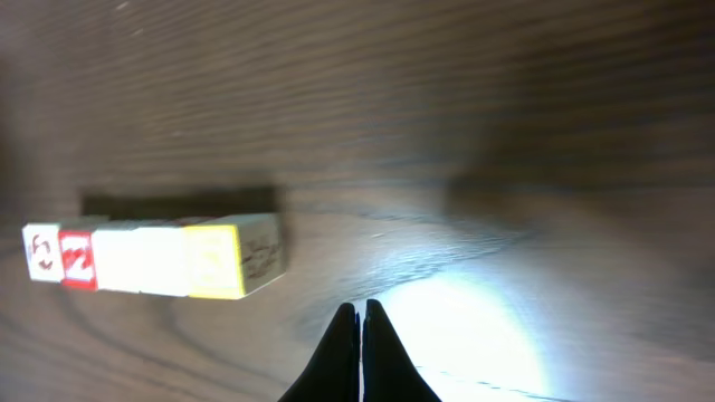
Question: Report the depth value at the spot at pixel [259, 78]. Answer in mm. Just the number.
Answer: 162

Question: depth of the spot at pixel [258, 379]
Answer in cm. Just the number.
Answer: 18.4

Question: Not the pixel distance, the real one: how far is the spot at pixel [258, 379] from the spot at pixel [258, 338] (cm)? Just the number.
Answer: 2.2

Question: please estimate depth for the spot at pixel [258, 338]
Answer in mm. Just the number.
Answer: 181

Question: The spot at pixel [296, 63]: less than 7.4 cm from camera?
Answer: no

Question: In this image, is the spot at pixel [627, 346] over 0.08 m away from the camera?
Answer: yes

